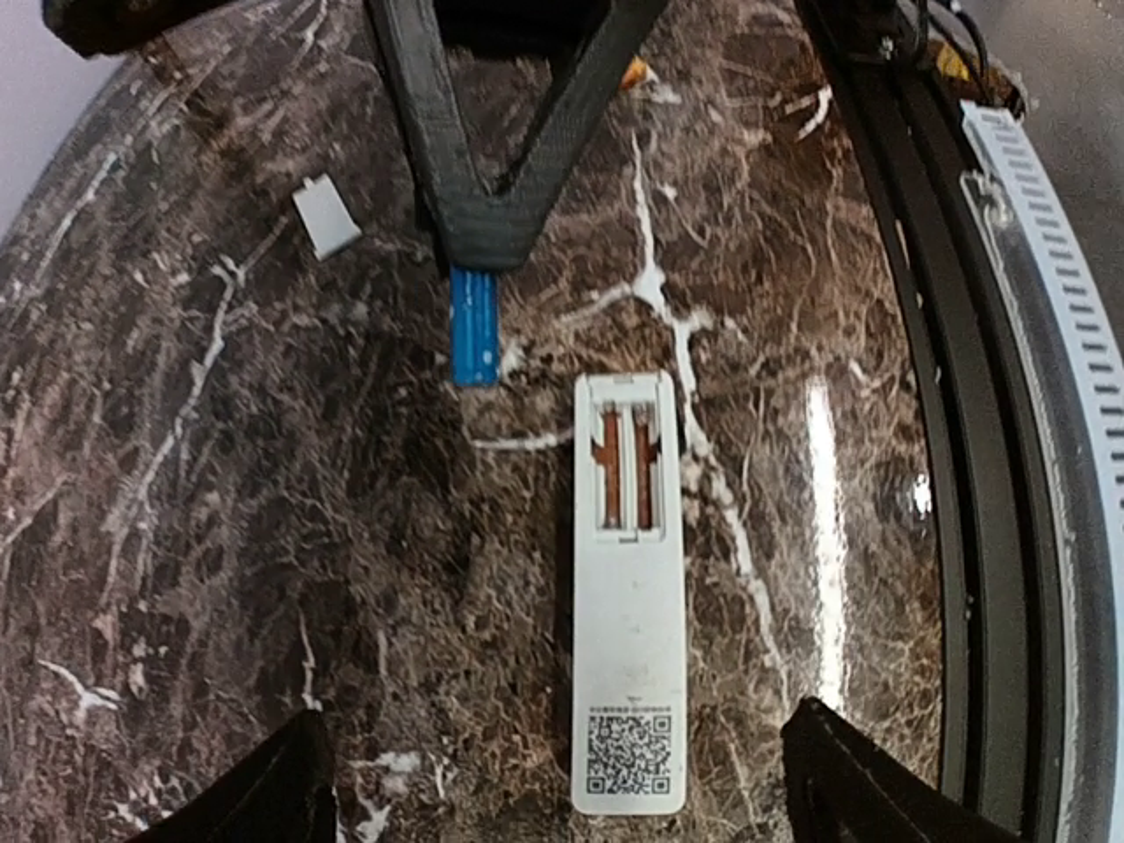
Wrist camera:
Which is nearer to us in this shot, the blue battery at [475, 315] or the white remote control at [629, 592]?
The blue battery.
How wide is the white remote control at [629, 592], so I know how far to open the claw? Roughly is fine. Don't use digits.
Three centimetres.
